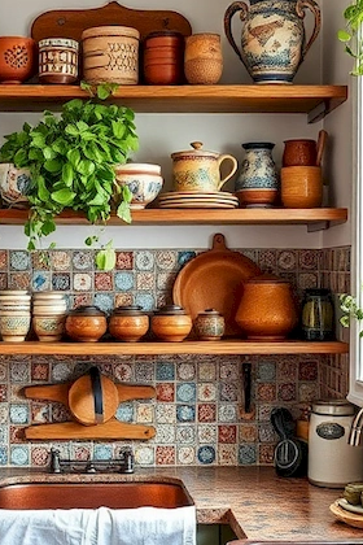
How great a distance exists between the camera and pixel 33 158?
2.83m

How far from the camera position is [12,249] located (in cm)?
323

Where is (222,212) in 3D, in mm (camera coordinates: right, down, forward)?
(112, -167, 2977)

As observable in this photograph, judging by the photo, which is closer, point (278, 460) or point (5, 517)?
point (5, 517)

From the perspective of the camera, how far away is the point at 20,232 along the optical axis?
3.23 meters

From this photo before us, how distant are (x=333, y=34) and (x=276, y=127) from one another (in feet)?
1.07

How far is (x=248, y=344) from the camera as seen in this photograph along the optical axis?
303 cm

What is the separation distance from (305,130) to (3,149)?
3.23ft

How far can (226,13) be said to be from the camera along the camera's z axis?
3.07m

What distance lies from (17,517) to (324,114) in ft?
4.87

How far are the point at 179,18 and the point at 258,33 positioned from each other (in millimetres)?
358

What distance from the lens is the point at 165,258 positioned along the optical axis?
3277mm

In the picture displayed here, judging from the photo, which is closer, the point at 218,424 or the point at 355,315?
the point at 355,315

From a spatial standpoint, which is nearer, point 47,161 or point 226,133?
point 47,161

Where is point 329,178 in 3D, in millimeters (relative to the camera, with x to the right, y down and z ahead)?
(438, -278, 3206)

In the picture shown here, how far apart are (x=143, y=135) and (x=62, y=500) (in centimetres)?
113

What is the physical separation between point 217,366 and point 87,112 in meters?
0.91

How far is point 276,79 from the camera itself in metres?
3.02

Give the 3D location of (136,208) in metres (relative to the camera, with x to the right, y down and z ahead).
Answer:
(-0.13, -0.18, 2.99)

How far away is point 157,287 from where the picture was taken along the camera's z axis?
3.27 meters

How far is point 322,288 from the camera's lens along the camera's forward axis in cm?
321
